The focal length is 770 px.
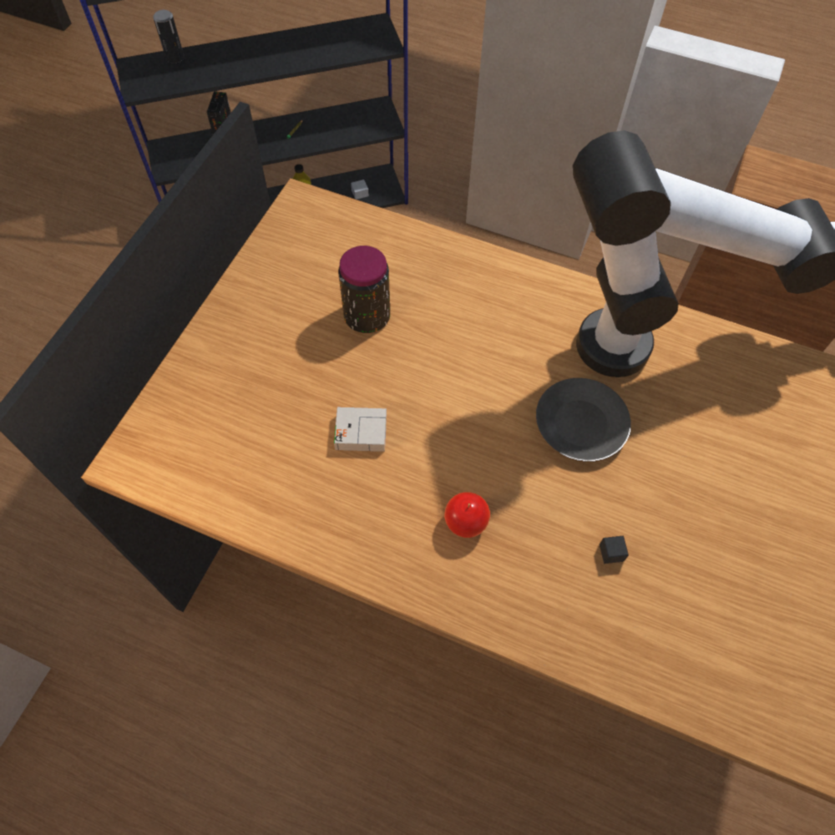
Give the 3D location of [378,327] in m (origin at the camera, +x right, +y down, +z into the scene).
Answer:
(-0.070, -0.161, 1.387)

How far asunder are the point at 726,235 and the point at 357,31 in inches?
63.49

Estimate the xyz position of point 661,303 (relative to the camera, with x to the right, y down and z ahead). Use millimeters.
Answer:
(378, -176, 1193)

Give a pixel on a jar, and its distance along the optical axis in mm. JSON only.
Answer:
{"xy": [365, 289], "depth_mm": 1284}

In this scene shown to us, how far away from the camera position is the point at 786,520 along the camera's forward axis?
1.231 m

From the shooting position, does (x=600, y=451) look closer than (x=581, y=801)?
Yes

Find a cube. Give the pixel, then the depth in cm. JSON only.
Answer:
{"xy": [614, 549], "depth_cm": 117.1}

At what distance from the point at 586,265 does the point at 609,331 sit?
1.421m

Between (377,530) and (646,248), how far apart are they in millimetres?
585

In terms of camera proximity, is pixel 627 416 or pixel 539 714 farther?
pixel 539 714

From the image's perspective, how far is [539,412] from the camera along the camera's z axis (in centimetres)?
130.0

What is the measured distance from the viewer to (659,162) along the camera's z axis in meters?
2.377

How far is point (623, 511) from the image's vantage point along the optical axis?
1.236 metres

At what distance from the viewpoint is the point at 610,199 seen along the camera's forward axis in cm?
97.7

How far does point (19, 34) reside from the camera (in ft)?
10.558

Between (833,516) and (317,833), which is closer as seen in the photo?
(833,516)

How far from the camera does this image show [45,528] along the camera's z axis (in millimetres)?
2170

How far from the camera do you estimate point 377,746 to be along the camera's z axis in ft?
6.244

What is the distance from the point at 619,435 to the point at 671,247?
5.172 feet
